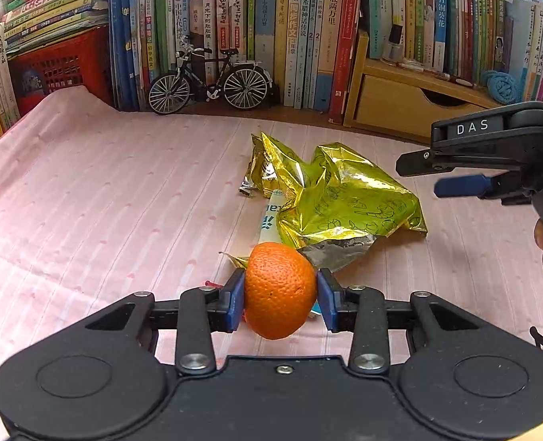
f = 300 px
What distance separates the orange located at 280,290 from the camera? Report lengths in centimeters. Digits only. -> 12.4
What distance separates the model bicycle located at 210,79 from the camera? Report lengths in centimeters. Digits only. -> 38.5
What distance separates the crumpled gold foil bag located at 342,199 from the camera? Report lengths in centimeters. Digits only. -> 23.1
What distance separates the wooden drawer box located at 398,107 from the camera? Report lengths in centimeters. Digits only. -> 34.5
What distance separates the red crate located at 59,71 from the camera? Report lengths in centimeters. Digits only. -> 34.6
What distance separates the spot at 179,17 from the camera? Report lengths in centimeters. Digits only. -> 33.0
